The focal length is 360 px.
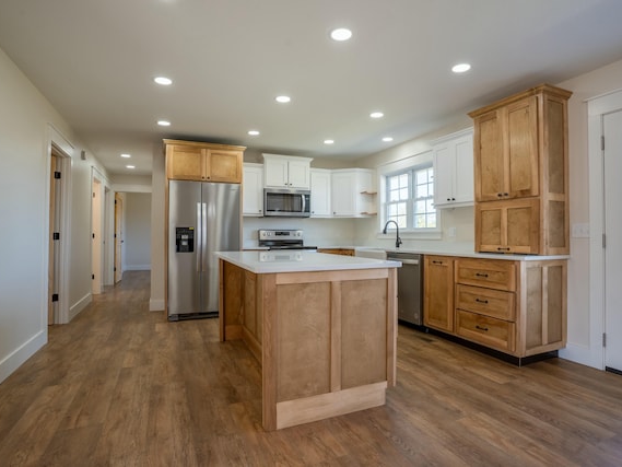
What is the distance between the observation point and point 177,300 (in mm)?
4685

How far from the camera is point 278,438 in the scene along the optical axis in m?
1.89

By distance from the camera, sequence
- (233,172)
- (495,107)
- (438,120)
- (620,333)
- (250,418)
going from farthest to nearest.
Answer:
(233,172) → (438,120) → (495,107) → (620,333) → (250,418)

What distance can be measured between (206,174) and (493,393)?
4050 mm

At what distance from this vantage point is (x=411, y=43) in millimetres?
2500

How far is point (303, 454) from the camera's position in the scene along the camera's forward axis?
1.74 m

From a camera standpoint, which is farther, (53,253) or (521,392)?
(53,253)

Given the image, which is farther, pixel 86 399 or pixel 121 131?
pixel 121 131

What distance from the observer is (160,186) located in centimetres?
538

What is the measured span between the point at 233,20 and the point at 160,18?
0.45 m

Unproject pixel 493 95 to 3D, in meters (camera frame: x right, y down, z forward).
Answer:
(1.76, -1.33, 3.41)

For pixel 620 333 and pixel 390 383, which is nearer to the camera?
pixel 390 383

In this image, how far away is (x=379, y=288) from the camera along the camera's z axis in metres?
2.26

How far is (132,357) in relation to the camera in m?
3.21

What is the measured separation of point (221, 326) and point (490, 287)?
264 cm

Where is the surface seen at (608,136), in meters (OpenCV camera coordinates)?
(2.38, -0.78, 2.82)

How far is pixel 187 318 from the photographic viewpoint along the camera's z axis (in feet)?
15.5

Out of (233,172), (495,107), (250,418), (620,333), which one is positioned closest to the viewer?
(250,418)

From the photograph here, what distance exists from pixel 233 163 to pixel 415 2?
3387 millimetres

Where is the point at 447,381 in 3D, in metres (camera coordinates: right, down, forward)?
(1.01, 1.09, 2.62)

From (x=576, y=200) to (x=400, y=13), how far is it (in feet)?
7.22

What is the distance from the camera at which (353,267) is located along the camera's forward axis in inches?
82.6

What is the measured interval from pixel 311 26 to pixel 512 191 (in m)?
2.21
